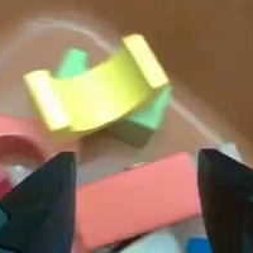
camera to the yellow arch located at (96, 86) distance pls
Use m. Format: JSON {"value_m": 0.186}
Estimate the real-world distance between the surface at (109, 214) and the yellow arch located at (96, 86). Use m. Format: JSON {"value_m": 0.057}
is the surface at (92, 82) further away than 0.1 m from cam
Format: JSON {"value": true}
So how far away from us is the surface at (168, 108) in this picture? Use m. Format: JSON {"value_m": 0.251}
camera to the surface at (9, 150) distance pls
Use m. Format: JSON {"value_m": 0.199}
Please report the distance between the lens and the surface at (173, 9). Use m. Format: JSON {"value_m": 0.212}
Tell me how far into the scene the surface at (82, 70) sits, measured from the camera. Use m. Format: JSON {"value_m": 0.204}
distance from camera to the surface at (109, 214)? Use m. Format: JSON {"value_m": 0.186}
